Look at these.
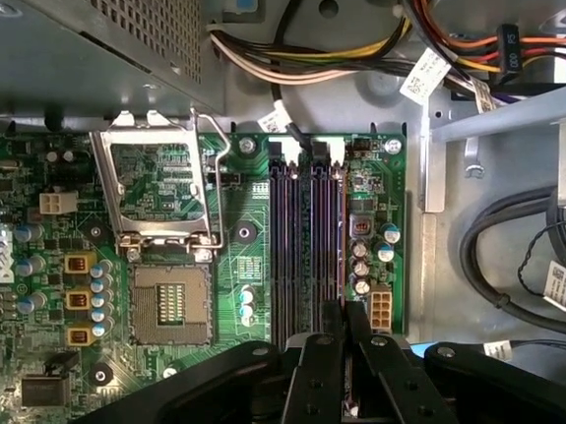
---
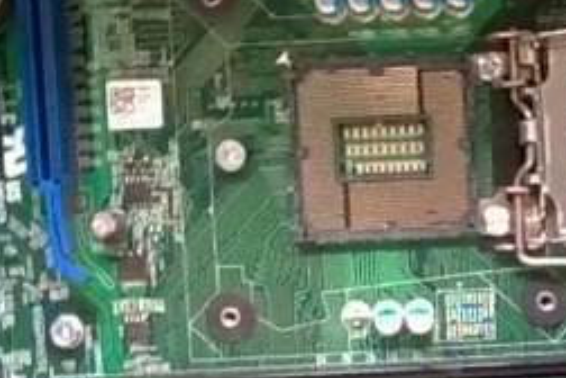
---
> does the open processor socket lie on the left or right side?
right
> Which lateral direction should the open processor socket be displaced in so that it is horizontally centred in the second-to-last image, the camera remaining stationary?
right
